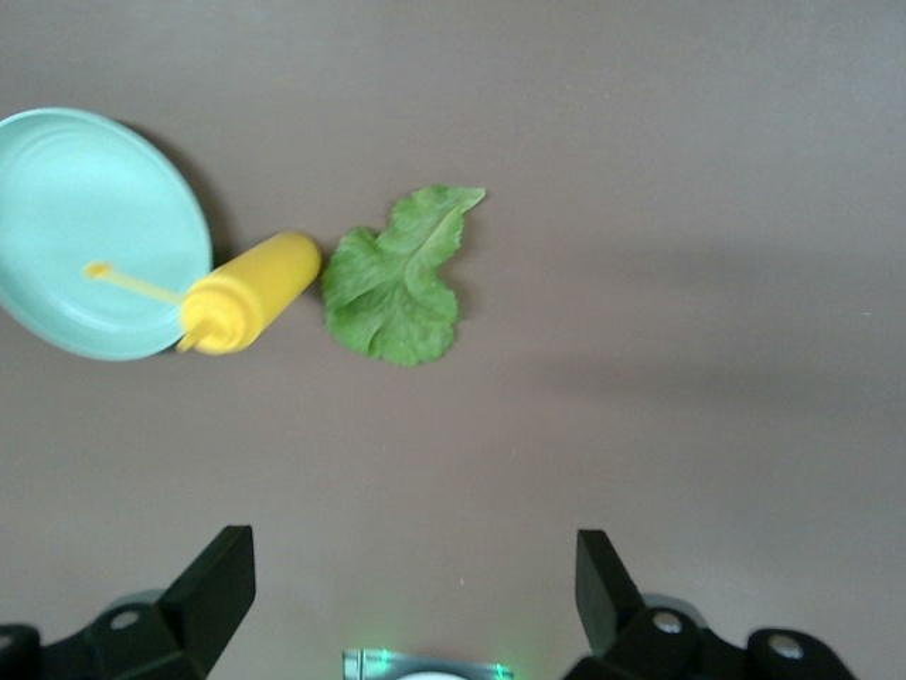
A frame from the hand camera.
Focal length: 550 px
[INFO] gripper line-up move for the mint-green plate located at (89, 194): Left 0.28 meters and up 0.15 meters
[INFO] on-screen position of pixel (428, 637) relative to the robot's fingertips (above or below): Below
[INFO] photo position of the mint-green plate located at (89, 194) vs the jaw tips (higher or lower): Higher
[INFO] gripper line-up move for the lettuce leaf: Left 0.04 meters and up 0.05 meters
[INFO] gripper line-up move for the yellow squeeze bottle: Left 0.11 meters and up 0.06 meters
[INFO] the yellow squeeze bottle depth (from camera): 0.31 meters
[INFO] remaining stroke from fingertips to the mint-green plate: 0.29 meters
